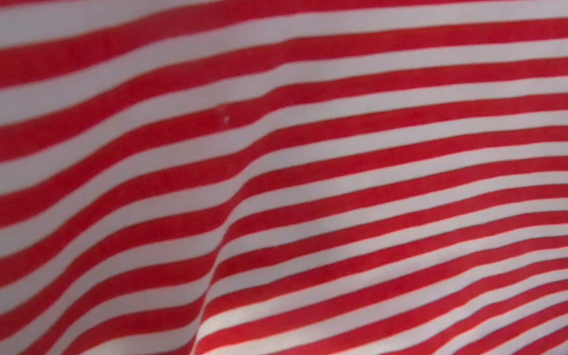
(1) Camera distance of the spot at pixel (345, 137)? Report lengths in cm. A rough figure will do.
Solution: 10 centimeters from the camera.
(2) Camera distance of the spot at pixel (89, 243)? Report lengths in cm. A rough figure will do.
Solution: 9 centimeters from the camera.
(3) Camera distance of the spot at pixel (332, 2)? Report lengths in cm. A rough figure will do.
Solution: 9 centimeters from the camera.
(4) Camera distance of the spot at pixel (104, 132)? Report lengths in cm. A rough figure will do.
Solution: 8 centimeters from the camera.
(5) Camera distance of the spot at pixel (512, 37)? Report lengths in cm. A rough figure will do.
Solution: 11 centimeters from the camera.
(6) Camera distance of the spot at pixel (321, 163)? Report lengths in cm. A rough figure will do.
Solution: 10 centimeters from the camera.
